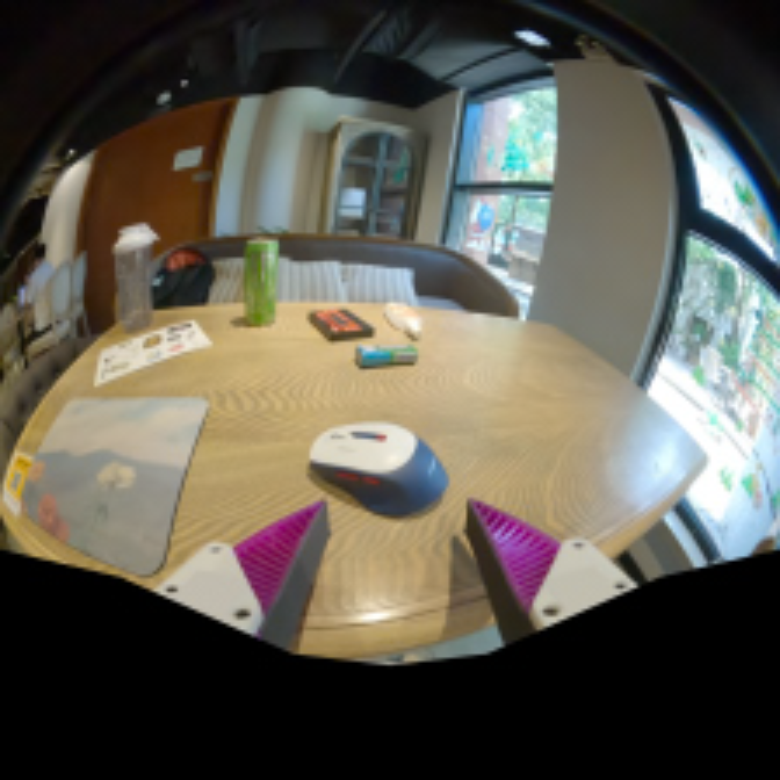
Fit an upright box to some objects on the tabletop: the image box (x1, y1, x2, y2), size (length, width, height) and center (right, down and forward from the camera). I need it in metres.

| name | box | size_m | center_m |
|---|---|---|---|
| white and blue computer mouse | [310, 421, 449, 515] | [0.102, 0.057, 0.037] | [-0.009, 0.058, 0.230] |

